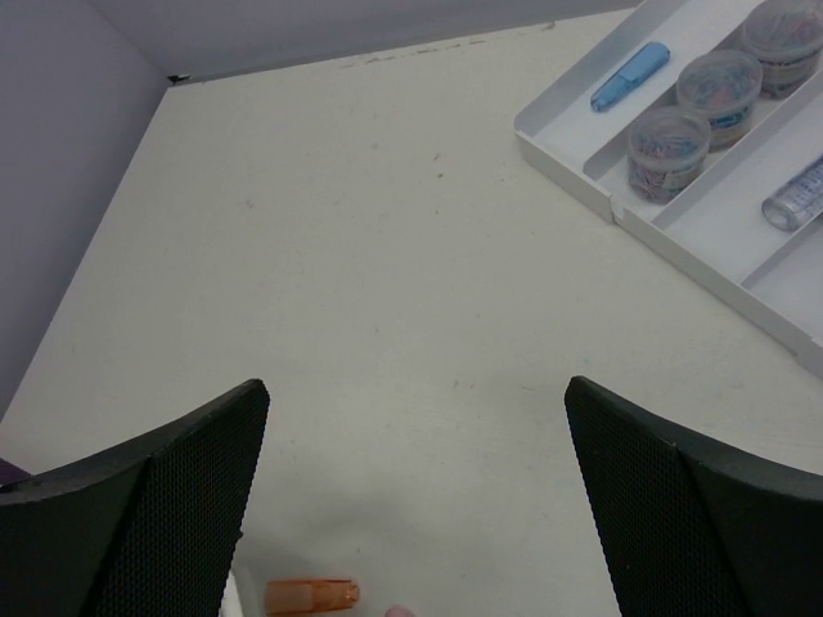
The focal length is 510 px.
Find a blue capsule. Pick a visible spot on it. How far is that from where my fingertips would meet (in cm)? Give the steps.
Where the fingertips would meet: at (417, 377), depth ≈ 14.9 cm
Blue capsule: at (630, 75), depth ≈ 47.9 cm
Forward = object depth - fingertip depth = 47.9 - 14.9 = 33.0 cm
Right of the fingertips ≈ 20.1 cm
Down from the fingertips ≈ -24.9 cm
Distance = √(forward² + right² + down²) = √(33.0² + 20.1² + (-24.9)²) = 46.0 cm
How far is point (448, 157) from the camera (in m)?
0.55
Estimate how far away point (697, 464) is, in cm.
8.3
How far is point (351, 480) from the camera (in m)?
0.45
